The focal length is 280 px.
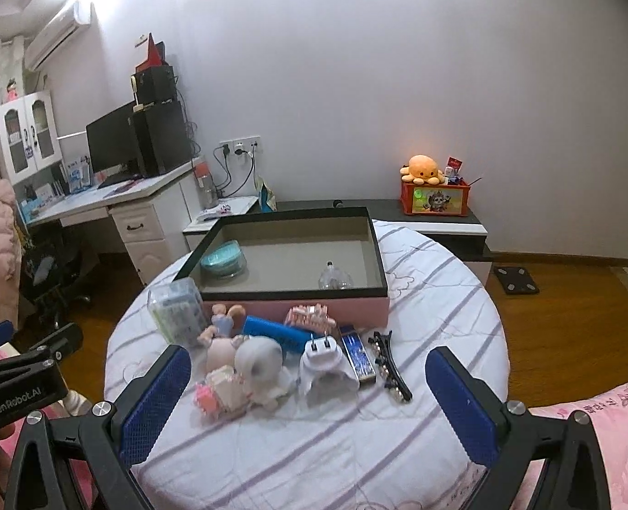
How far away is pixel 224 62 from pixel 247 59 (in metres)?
0.131

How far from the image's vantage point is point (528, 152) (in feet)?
3.922

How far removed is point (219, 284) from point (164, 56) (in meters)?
1.457

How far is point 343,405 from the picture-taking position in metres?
0.242

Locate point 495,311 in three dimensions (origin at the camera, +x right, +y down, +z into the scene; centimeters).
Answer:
(24.9, 7.4, 32.5)

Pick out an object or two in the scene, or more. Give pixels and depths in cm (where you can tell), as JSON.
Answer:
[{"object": "clear plastic box", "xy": [176, 315]}, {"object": "black hair clip", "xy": [389, 369], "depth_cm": 26.1}, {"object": "low cabinet", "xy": [440, 226], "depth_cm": 119.1}, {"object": "blue lighter-like stick", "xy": [357, 358], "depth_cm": 27.8}, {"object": "white plug", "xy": [325, 362], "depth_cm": 24.5}, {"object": "white striped cloth", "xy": [311, 459], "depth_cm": 19.7}]

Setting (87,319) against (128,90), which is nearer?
(128,90)

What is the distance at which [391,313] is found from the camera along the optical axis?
34.4 cm

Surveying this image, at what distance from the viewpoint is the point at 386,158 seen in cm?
139.0

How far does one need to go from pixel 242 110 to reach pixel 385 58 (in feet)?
2.590

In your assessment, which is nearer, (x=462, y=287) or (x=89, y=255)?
(x=462, y=287)

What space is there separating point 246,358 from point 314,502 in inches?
5.56

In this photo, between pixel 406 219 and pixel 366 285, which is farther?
pixel 406 219

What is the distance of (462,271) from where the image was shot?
404mm

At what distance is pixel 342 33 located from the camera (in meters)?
1.072

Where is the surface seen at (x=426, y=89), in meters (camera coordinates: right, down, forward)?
(0.569, -0.836, 1.166)

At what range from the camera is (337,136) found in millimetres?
1368

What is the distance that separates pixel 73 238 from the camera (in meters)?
1.579
